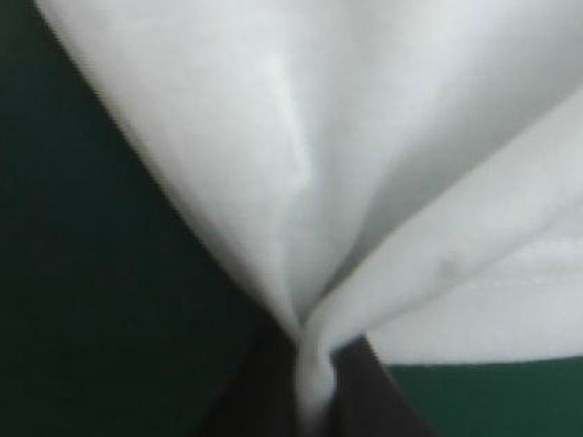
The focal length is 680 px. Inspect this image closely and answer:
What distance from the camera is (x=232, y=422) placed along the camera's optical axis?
0.084 meters

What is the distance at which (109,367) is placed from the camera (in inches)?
4.87

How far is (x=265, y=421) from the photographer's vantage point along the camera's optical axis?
84 millimetres

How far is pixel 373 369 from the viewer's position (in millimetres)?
97

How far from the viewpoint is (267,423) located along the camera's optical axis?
3.30 inches

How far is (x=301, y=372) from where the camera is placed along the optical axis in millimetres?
101

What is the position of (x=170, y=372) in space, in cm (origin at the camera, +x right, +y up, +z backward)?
(-2.2, -2.8, -12.5)

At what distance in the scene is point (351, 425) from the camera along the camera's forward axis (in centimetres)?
8.3

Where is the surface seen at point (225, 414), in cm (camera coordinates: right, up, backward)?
(-0.8, -2.4, -8.6)

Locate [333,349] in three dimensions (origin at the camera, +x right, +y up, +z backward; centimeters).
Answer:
(0.6, -2.0, -10.3)

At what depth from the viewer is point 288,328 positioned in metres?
0.110

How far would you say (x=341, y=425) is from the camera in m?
0.084
